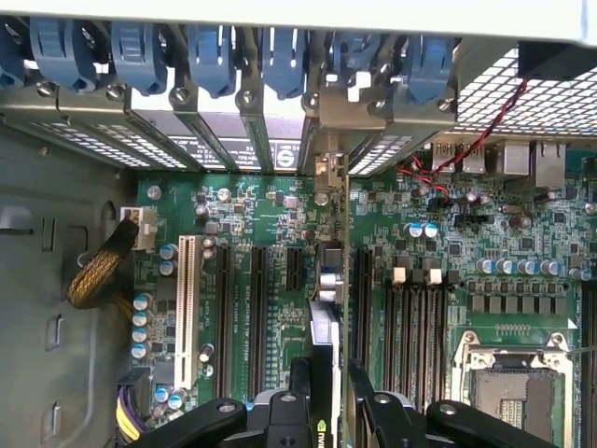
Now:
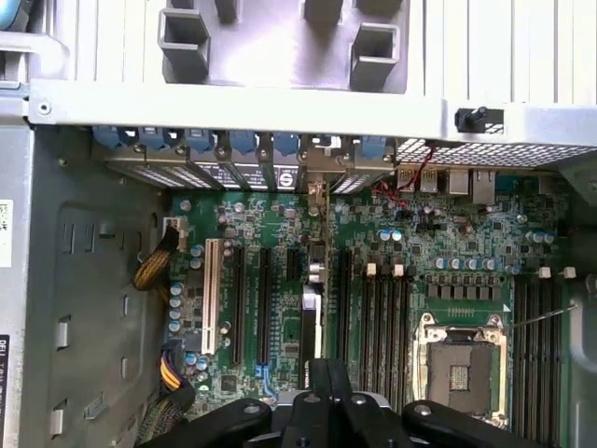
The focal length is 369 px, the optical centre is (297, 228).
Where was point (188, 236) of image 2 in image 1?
[158, 232]
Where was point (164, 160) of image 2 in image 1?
[90, 108]
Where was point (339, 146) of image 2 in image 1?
[369, 85]
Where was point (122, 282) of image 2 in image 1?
[53, 298]
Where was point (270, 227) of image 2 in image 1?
[265, 220]
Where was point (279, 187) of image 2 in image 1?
[276, 168]
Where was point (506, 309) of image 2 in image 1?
[571, 325]
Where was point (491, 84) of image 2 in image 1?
hidden
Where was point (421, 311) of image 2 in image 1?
[461, 328]
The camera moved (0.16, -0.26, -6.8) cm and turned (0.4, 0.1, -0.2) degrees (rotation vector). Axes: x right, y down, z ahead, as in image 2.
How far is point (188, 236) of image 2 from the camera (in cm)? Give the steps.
Same point in image 1: (158, 232)
Lens distortion: small
Corrected for the turn = (158, 232) rotated by (-0.4, -0.1, 0.2) degrees = (157, 234)
Disparity in x = 157 - 188 = -31 px
Pixels from centre = 157 - 297 = -140 px
Depth = (focal length * move right - pixels from centre * move ahead) / disparity = (369 * 0.16 - (-140) * (-6.8)) / (-31) = (59.04 - 952) / (-31) = -892.96 / (-31) = 28.8 cm
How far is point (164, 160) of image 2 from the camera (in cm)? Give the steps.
Same point in image 1: (90, 108)
Lens distortion: small
Corrected for the turn = (90, 108) rotated by (-0.4, -0.1, 0.2) degrees = (90, 110)
Disparity in x = 90 - 164 = -74 px
Pixels from centre = 90 - 297 = -207 px
Depth = (focal length * move right - pixels from centre * move ahead) / disparity = (369 * 0.16 - (-207) * (-6.8)) / (-74) = (59.04 - 1407.6) / (-74) = -1348.56 / (-74) = 18.2 cm
